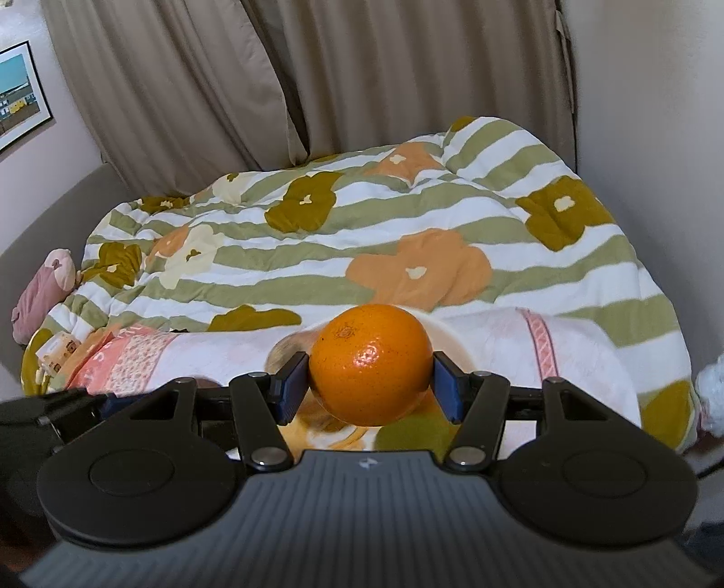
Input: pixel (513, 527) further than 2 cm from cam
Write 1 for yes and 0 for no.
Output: 1
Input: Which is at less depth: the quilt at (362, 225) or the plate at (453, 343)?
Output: the plate
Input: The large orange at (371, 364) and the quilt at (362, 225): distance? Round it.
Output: 69 cm
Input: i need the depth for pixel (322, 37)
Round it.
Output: 97 cm
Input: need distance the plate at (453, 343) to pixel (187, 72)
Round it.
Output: 143 cm
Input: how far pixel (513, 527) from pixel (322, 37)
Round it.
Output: 131 cm
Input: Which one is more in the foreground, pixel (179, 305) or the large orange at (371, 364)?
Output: the large orange at (371, 364)
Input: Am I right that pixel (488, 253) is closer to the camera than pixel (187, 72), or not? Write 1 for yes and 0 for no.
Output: 1
